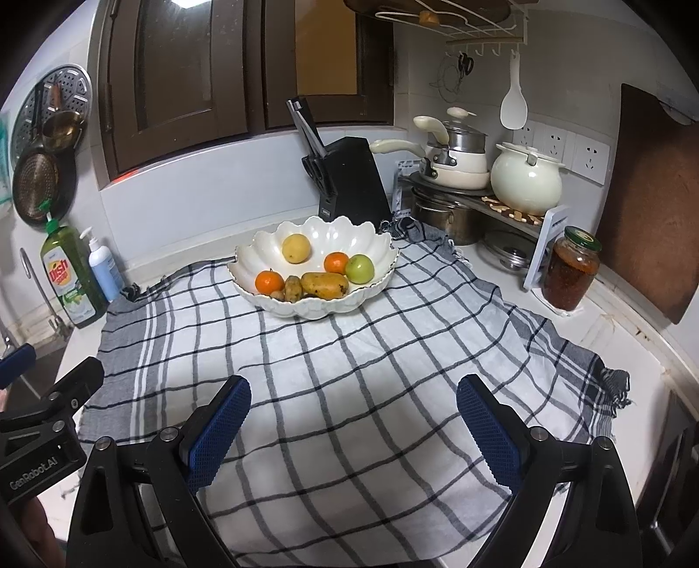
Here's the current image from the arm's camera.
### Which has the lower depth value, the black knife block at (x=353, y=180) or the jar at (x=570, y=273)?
The jar

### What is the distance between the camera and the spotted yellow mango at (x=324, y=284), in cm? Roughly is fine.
About 41 cm

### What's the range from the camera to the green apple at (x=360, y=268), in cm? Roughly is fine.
About 44 cm

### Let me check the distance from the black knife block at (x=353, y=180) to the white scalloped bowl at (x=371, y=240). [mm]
About 138 mm

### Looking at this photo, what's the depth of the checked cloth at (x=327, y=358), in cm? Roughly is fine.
About 35 cm

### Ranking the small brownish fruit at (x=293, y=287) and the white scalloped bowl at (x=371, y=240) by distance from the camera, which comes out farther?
The white scalloped bowl

